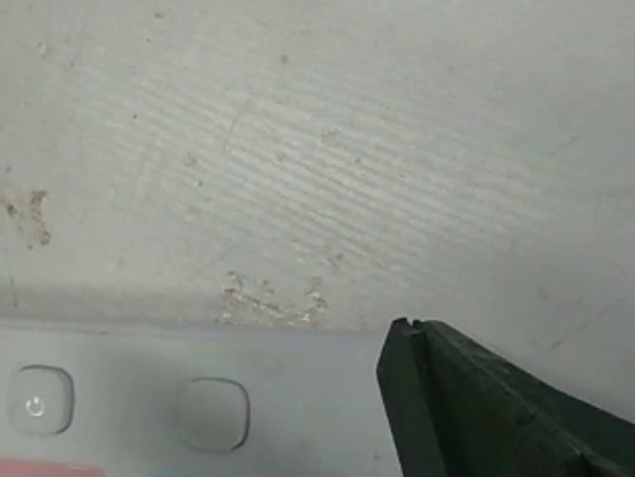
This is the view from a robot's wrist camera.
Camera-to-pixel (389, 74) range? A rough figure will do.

It's about 22 cm away.

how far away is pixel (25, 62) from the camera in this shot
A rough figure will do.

It's 24 cm away.

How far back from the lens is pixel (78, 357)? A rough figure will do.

About 20 cm.

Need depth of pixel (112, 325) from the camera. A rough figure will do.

I'd say 20 cm.

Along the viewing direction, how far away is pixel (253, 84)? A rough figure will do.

About 23 cm.

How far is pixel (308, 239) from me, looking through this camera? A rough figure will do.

Around 22 cm.

